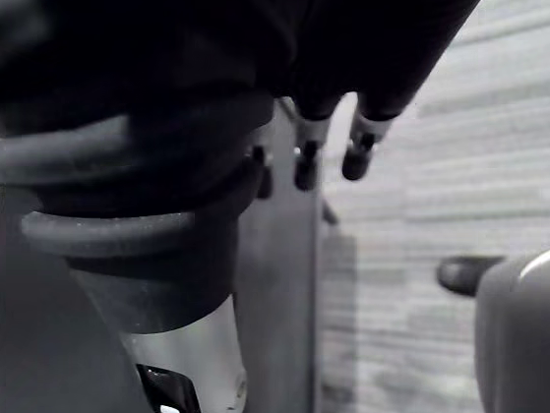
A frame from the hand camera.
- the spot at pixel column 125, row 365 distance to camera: 9.7 cm
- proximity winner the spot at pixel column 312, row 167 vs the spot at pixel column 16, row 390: the spot at pixel column 16, row 390
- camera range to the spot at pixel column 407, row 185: 61.3 cm
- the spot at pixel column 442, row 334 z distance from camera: 52.5 cm
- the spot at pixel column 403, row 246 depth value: 59.0 cm
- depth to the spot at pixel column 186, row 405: 7.8 cm
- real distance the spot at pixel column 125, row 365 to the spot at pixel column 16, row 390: 2.8 cm
